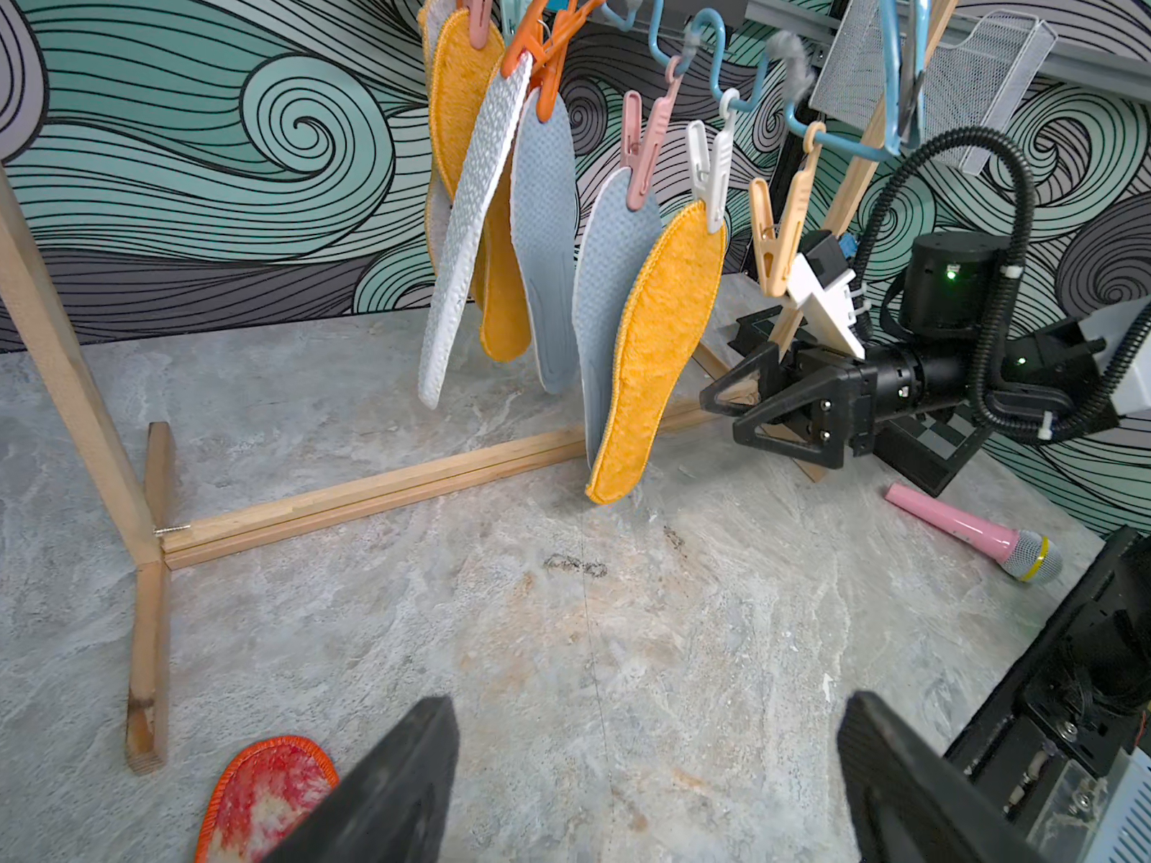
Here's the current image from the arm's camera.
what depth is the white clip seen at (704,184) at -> Its depth is about 30 cm.
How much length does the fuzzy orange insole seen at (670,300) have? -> Roughly 22 cm at its longest.
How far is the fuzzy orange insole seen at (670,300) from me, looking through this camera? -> The depth is 33 cm.
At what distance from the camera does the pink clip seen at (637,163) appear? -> 31 cm.
